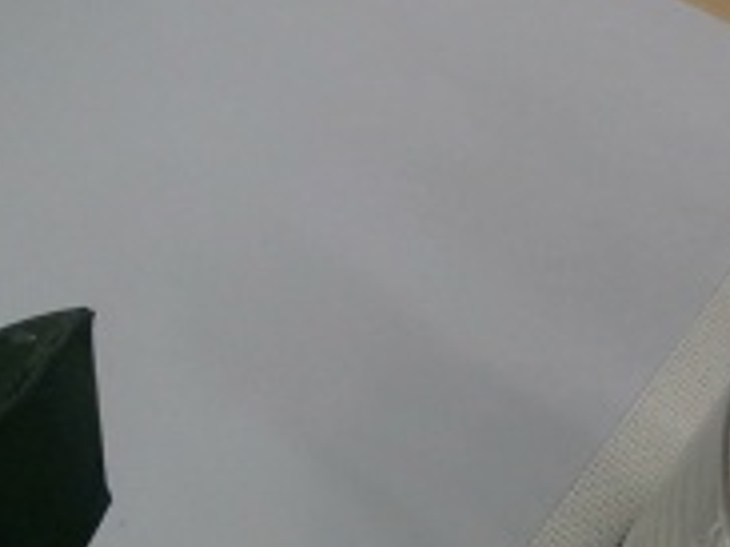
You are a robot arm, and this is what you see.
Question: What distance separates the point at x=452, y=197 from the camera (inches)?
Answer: It's 8.9 in away.

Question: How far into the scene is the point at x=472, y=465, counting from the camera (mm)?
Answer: 190 mm or so.

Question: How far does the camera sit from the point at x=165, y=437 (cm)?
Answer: Looks like 19.6 cm.

